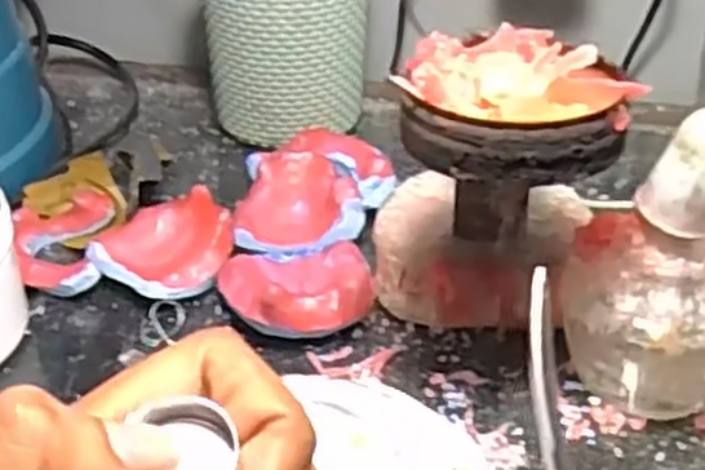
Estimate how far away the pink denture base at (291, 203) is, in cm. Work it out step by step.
Endpoints: (232, 214), (366, 214)
True size ≈ 6.7 cm
Apparent size = 366 − 232 = 134 px
Focal length ≈ 940 px
Depth = focal length × true size / apparent size = 940 × 6.7 / 134 = 47.0 cm
